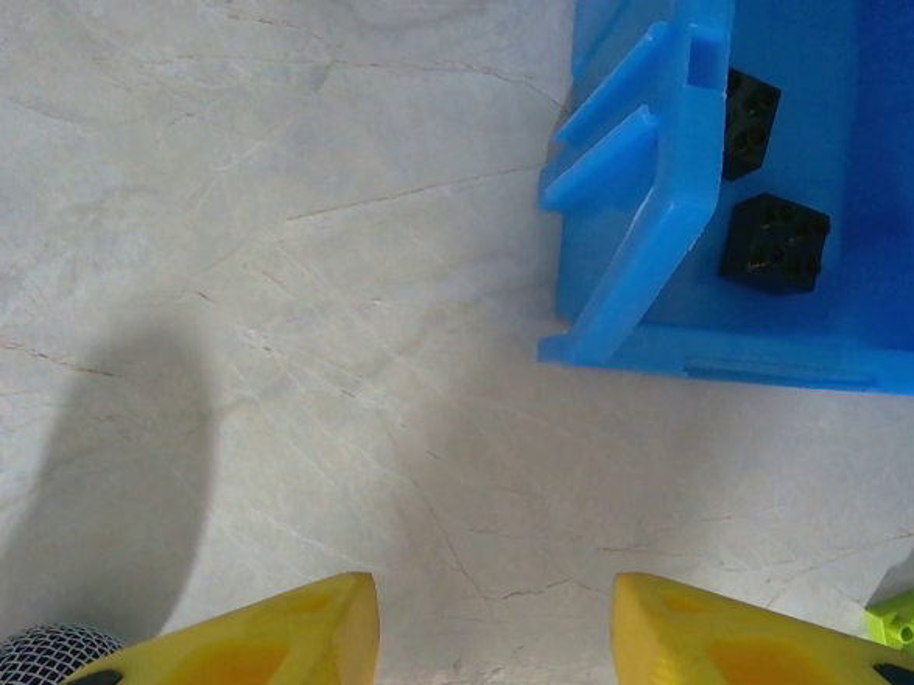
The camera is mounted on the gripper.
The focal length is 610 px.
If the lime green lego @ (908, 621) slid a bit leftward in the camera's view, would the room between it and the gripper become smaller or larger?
Smaller.
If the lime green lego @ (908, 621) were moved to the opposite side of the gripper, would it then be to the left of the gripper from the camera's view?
Yes.
